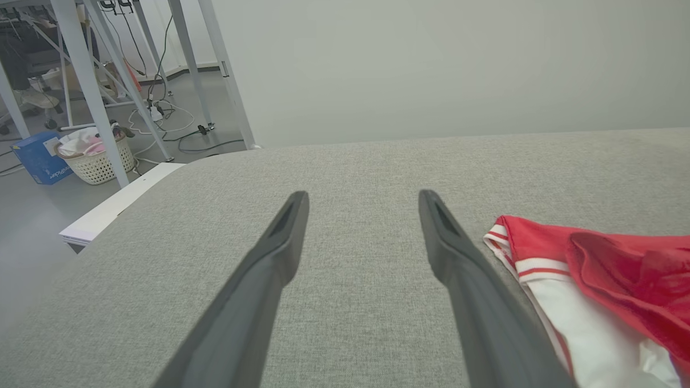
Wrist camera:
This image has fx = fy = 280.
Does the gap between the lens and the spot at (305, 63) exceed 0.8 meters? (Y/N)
N

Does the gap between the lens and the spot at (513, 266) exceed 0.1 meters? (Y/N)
Y

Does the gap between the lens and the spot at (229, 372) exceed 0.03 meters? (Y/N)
Y

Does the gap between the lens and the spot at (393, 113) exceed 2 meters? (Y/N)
N

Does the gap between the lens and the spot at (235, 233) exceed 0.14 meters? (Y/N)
Y

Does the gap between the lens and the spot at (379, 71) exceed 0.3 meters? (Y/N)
Y

